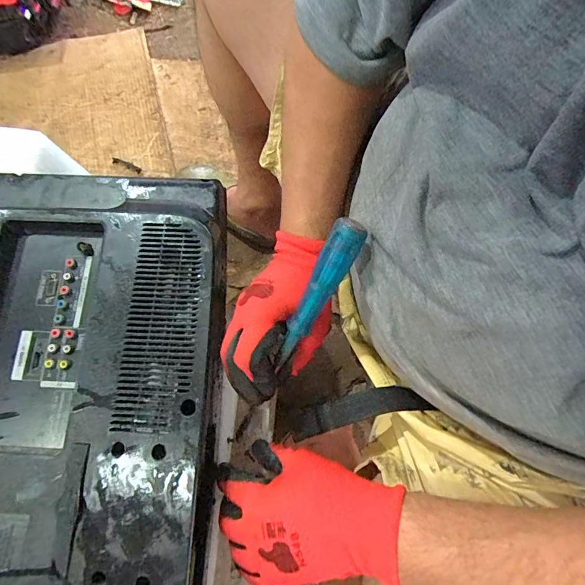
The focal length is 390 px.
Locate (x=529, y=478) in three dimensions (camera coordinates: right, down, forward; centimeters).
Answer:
(17.6, 13.7, 30.2)

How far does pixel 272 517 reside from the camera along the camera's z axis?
30.1 cm

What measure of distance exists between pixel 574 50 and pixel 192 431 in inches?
13.42

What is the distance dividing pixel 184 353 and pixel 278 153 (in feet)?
0.831

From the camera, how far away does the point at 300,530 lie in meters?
0.295

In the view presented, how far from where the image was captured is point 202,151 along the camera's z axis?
2.624 feet

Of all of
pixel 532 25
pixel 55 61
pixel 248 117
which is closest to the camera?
pixel 532 25

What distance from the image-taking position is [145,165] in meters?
0.771

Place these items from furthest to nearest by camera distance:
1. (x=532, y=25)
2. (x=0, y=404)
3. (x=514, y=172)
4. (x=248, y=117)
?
(x=248, y=117) → (x=0, y=404) → (x=514, y=172) → (x=532, y=25)

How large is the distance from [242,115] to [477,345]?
1.351ft

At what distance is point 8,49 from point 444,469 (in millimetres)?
1180

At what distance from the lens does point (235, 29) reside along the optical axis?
38.4 cm

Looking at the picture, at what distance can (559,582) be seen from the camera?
23.9 cm

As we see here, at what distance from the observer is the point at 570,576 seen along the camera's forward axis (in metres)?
0.238

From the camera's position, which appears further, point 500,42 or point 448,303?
point 448,303

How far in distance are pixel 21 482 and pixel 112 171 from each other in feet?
2.065

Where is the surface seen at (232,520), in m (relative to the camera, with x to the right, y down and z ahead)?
(-0.050, 0.186, 0.327)

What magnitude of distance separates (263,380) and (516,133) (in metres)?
0.254

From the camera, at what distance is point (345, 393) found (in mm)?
711

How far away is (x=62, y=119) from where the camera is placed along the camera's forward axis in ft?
2.648

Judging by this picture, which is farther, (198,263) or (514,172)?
(198,263)

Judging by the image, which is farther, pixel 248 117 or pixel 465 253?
pixel 248 117

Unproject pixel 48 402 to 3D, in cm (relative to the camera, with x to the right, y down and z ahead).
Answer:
(-22.0, 9.9, 34.9)
